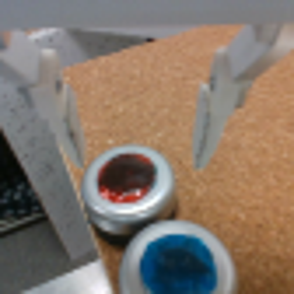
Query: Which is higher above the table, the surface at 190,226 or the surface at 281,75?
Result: The surface at 190,226.
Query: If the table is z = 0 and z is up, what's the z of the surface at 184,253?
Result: Around 0.047 metres.
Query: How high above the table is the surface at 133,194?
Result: Around 0.040 metres.
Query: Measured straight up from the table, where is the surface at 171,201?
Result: Around 0.027 metres.
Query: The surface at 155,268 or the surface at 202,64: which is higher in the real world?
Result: The surface at 155,268.
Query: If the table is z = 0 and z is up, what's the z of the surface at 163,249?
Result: Around 0.045 metres.
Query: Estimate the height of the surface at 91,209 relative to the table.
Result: Around 0.032 metres.
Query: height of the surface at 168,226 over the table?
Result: Around 0.038 metres.
